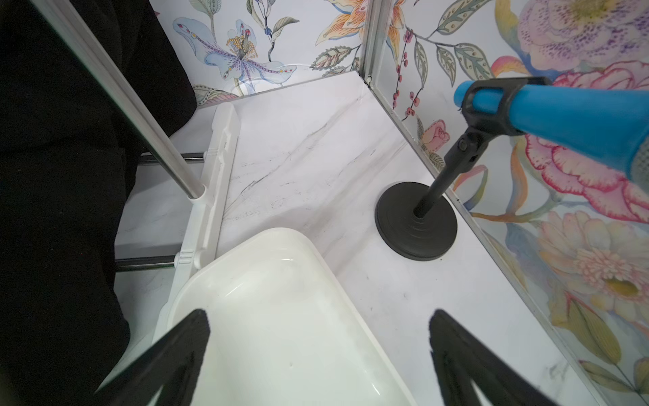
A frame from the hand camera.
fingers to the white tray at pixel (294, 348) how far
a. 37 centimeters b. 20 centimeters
b
